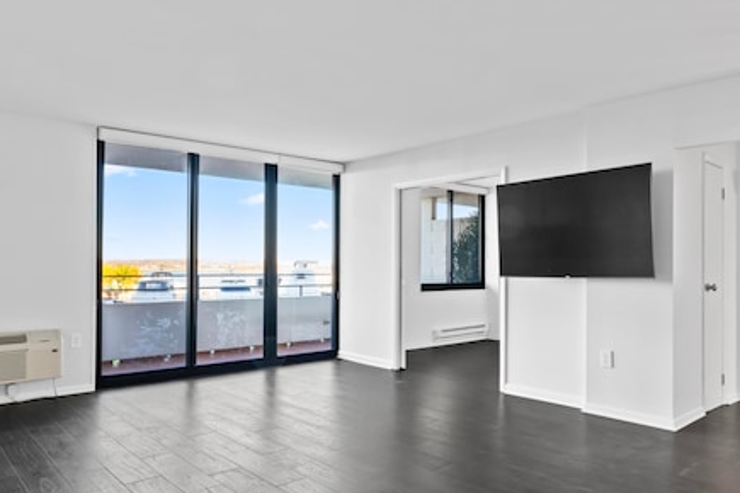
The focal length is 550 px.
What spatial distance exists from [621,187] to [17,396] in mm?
5380

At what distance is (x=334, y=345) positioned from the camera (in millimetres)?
7143

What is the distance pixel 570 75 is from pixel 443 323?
5.01m

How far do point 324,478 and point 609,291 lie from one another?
8.50ft

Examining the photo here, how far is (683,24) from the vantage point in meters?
2.85

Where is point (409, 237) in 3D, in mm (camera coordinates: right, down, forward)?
(560, -120, 7524)

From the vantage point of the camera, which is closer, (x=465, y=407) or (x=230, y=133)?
(x=465, y=407)

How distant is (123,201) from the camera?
5.89 m

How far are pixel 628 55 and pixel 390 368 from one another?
4.22 metres

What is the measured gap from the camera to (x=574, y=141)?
4582mm

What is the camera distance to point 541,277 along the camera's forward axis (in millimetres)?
4689

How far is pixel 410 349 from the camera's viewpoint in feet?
25.5

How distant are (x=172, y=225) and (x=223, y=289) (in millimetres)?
876

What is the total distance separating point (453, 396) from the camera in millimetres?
4973

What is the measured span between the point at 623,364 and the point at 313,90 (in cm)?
317

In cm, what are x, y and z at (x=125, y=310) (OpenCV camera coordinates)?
(-241, 65, 587)

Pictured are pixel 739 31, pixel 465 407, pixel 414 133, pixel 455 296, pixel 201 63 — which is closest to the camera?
pixel 739 31

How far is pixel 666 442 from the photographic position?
3482 millimetres

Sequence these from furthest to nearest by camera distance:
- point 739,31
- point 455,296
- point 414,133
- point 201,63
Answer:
point 455,296 → point 414,133 → point 201,63 → point 739,31

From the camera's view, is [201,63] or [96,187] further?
[96,187]

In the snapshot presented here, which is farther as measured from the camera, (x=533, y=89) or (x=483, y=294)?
(x=483, y=294)

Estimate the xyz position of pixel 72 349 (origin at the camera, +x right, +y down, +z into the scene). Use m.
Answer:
(-2.71, 0.96, 5.46)

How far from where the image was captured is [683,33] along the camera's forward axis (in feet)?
9.69
